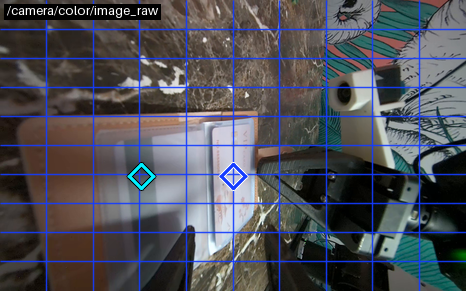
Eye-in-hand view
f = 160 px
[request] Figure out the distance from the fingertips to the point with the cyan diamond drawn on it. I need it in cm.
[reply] around 5.6 centimetres
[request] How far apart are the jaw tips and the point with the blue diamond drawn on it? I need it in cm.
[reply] around 5.0 centimetres
